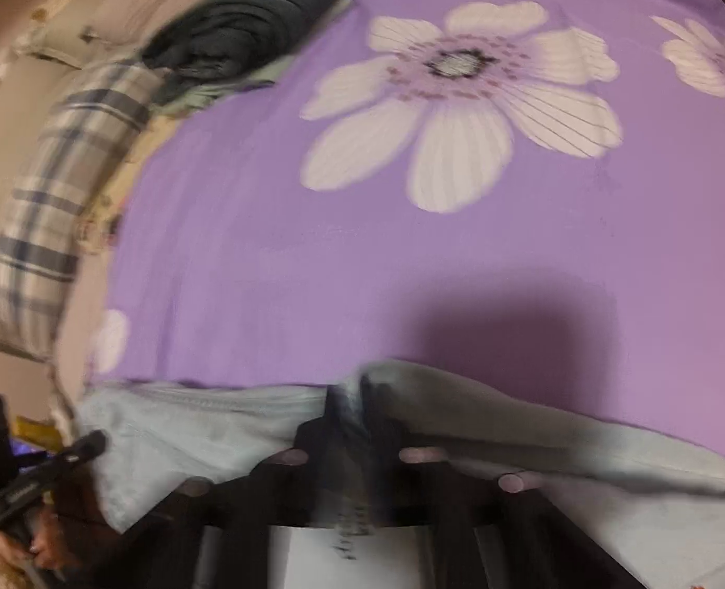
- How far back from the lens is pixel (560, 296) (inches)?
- I'd estimate 4.7 inches.
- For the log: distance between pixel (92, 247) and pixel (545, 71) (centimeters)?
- ~54.0 centimeters
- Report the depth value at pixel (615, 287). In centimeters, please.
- 10.9 centimeters, roughly.
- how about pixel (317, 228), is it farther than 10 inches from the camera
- No
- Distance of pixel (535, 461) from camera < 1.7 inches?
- No
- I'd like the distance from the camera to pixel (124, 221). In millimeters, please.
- The depth is 282 millimeters.
